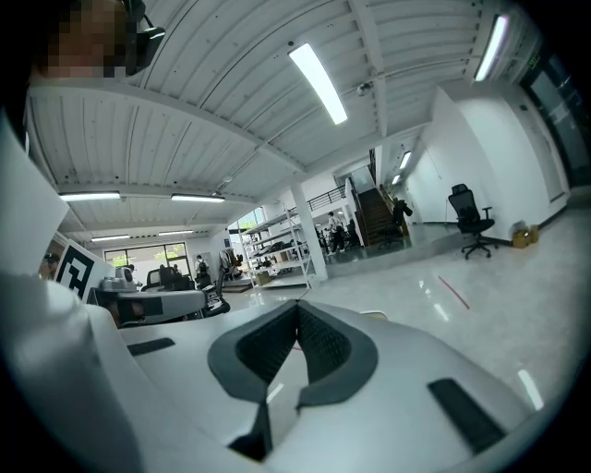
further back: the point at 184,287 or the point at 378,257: point at 378,257
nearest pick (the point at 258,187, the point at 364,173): point at 258,187
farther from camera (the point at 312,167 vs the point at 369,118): point at 312,167
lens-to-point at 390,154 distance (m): 3.42
